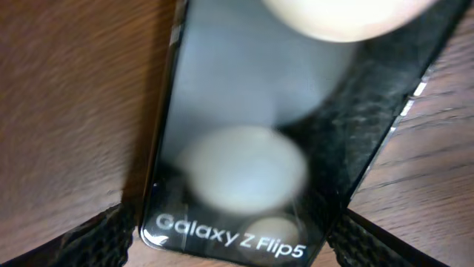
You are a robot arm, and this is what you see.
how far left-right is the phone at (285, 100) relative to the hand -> right 0.6 inches
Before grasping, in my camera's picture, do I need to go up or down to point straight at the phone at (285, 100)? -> up
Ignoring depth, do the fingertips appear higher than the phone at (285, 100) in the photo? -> no
